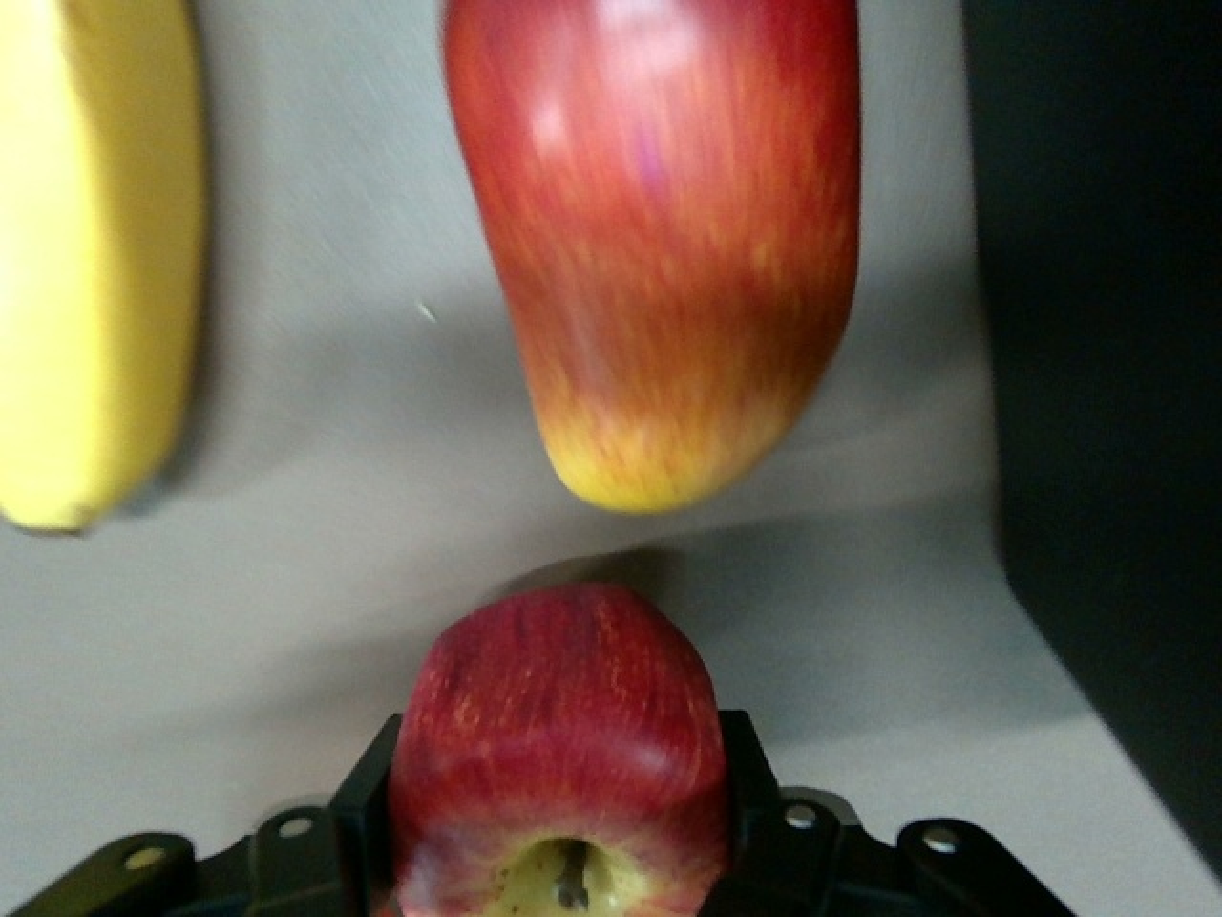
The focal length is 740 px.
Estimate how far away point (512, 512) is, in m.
0.178
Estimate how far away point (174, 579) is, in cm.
18.5
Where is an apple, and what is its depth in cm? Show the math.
Pixel: (558, 788)
Opposite edges: (396, 749), (722, 749)
Size in pixels = 722 − 396 = 326 px
Actual size ≈ 5.9 cm
Depth = focal length × actual size ÷ size in pixels = 740 × 5.9 ÷ 326 = 13.4 cm
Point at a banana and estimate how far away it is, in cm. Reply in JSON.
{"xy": [104, 144], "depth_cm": 12.2}
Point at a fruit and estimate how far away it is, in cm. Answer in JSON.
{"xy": [663, 148], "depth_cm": 9.7}
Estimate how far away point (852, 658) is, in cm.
19.0
